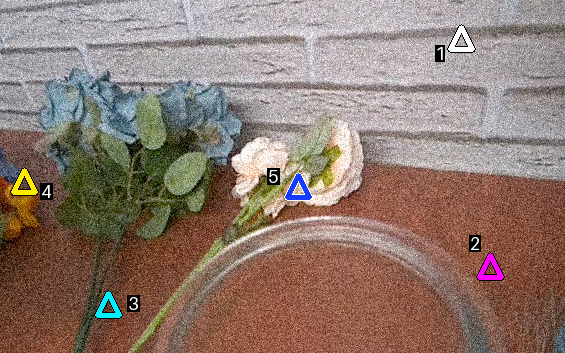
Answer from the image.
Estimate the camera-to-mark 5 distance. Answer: Roughly 17.1 inches.
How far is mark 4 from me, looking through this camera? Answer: Roughly 22.6 inches.
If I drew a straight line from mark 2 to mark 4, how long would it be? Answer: Roughly 21.8 inches.
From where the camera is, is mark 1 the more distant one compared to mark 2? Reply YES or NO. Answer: YES.
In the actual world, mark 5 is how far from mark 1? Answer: Roughly 7.3 inches.
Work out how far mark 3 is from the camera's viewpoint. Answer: Roughly 14.8 inches.
